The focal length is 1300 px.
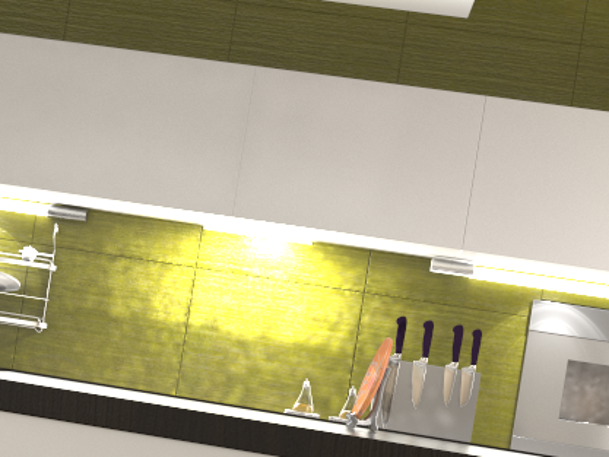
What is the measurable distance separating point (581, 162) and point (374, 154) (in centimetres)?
56

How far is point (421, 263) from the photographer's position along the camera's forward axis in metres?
3.98

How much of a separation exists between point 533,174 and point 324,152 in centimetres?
57

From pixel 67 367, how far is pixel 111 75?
916mm

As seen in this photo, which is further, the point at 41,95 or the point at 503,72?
the point at 503,72

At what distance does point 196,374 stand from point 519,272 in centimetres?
102

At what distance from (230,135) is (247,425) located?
1.68m

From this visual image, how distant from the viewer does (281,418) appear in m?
2.53

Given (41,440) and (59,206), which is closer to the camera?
(41,440)

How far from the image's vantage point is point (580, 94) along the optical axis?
13.2 feet

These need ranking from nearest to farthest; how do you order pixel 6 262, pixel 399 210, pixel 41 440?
pixel 41 440, pixel 399 210, pixel 6 262

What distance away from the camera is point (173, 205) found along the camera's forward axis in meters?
3.67

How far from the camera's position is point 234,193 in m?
3.67

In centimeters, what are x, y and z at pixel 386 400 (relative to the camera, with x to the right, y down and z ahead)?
(24, 50, 378)

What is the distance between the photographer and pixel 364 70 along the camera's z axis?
13.3 feet

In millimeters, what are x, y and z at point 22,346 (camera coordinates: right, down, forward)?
(-877, 365, 3966)

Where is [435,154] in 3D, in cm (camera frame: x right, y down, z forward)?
(36, -20, 368)

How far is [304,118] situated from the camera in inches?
145

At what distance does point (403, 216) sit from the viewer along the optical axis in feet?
12.0

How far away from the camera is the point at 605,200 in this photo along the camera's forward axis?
365 centimetres

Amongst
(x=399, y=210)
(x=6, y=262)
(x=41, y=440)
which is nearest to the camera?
(x=41, y=440)

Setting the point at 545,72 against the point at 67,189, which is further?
the point at 545,72

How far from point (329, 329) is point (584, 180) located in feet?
2.83
